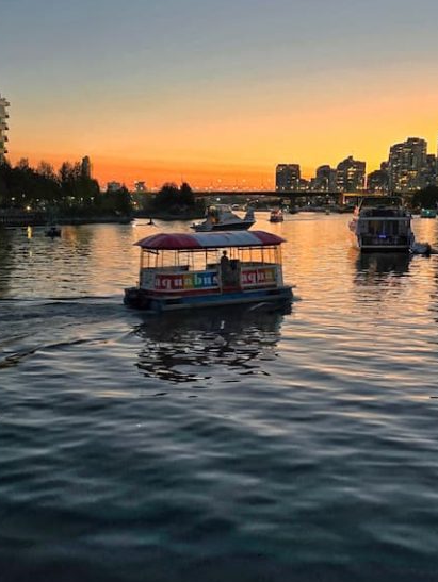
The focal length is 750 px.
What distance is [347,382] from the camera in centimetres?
2461

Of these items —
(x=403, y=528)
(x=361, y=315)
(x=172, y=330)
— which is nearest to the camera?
(x=403, y=528)

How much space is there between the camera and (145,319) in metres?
38.7

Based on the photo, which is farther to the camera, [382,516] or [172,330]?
[172,330]

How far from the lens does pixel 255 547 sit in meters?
11.7

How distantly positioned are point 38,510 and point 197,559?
373 centimetres

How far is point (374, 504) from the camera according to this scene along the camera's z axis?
44.6 feet

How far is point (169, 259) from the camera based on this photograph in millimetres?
69768

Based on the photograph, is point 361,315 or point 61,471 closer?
point 61,471

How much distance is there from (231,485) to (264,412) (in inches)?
237

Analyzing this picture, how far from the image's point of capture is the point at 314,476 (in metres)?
15.3

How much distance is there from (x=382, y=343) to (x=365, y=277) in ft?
110

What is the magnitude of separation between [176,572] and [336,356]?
761 inches

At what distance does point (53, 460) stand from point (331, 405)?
852 centimetres

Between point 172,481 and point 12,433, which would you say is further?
point 12,433

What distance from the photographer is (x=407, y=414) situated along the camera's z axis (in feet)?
66.4

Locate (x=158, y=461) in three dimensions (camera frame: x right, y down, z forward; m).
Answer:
(-1.35, 3.78, 16.37)

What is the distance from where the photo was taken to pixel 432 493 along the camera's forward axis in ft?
46.4

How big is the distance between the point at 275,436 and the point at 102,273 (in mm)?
49906

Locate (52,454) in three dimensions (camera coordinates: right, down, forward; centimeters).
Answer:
(-380, 376, 1701)

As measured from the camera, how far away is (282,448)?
17200 mm

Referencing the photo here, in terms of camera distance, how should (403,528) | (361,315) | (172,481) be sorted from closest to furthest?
1. (403,528)
2. (172,481)
3. (361,315)

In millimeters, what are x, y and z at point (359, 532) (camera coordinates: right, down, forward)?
(2395, 4114, 12279)
